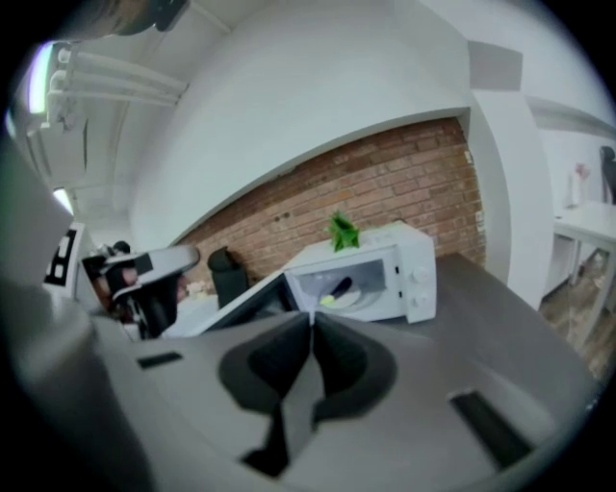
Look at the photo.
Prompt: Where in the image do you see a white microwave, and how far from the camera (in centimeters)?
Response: (417,274), 30.3 cm

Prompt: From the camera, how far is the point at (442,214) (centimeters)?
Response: 56.7

